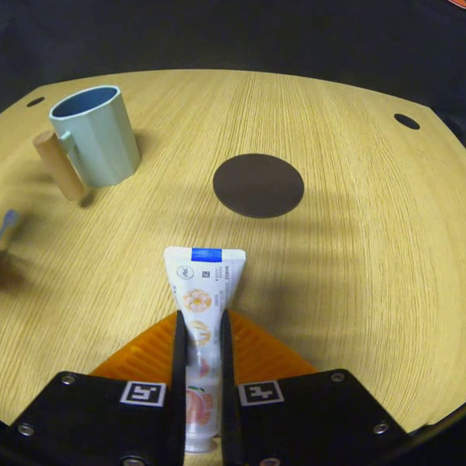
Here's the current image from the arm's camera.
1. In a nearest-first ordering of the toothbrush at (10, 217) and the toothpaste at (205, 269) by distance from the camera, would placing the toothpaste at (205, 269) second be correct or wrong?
wrong
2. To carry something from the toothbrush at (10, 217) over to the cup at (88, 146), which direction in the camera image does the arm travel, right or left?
right
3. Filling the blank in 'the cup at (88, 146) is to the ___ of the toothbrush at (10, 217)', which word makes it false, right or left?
left
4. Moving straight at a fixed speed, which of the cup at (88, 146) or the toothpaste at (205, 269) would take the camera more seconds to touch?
the cup
